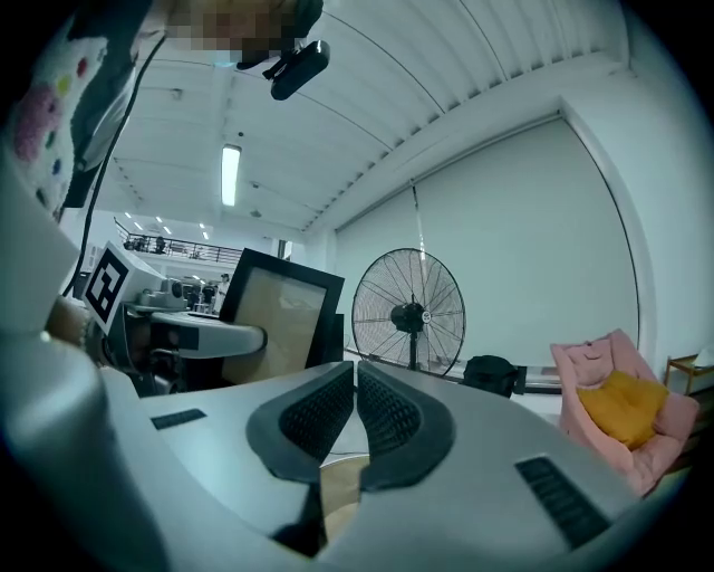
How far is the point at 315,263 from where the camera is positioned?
3392mm

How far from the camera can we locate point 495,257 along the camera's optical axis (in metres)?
1.11

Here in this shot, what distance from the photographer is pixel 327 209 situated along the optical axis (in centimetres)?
294.1

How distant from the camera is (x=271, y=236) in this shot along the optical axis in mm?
3414

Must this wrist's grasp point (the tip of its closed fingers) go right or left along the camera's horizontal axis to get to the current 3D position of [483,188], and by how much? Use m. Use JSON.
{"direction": "right", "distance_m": 1.123}

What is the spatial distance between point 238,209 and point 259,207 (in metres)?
0.47

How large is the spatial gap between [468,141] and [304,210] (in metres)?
2.78

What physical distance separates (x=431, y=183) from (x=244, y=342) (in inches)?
82.29

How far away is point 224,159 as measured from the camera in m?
1.26

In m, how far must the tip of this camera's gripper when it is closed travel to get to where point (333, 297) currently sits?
0.07

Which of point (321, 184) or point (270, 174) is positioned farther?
point (321, 184)

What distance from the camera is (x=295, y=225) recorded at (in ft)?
11.58

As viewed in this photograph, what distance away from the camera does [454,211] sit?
141.9 cm

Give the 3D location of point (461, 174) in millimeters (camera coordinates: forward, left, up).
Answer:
(1348, -1016, 1047)

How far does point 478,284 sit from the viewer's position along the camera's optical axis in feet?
4.00

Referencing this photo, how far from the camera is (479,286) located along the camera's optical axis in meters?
1.21

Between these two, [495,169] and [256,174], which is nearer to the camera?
[495,169]

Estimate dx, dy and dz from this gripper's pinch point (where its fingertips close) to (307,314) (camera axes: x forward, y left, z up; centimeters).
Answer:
(5.3, 4.3, 2.1)

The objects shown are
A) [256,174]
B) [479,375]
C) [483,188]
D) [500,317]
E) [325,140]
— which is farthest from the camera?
[256,174]

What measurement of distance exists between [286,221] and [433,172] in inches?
116.54

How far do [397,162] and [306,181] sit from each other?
4.441 ft

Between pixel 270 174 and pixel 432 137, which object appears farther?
pixel 270 174

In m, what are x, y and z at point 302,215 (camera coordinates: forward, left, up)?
(3.158, 1.098, 1.322)

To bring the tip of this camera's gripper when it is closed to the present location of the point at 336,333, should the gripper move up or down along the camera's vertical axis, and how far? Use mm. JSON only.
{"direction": "down", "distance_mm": 457}

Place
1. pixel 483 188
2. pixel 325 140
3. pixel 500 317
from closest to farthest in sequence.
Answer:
pixel 500 317, pixel 483 188, pixel 325 140

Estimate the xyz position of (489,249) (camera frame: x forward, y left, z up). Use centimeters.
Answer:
(116.3, -106.9, 25.8)
